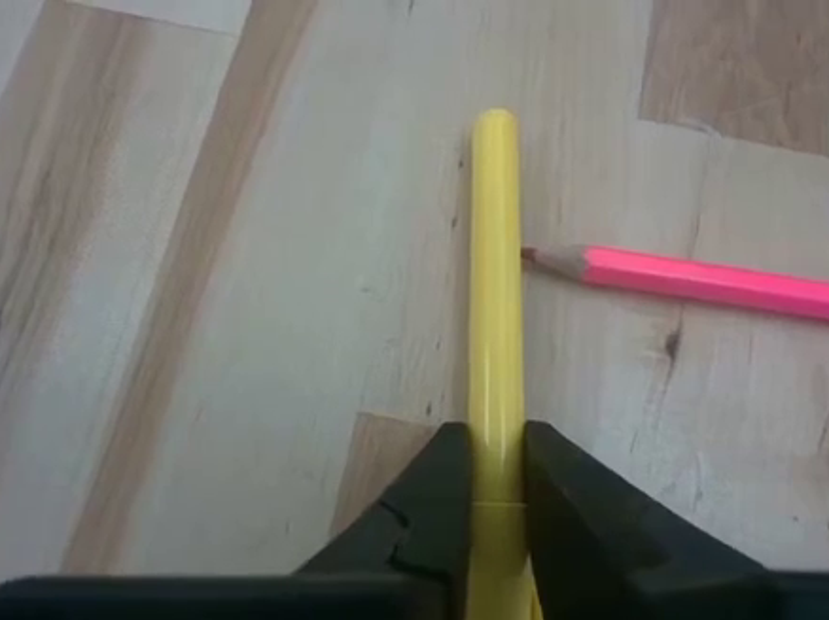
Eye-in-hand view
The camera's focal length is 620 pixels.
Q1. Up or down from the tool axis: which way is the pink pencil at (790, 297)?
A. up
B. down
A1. A

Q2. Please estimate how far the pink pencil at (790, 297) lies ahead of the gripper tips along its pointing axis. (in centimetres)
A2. 0.8cm.

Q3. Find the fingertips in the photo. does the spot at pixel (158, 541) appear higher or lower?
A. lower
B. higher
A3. A

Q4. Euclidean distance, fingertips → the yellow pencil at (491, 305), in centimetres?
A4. 2.7cm.

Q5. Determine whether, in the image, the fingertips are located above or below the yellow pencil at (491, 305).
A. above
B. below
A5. B

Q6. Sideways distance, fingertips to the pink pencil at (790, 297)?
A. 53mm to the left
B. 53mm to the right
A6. B

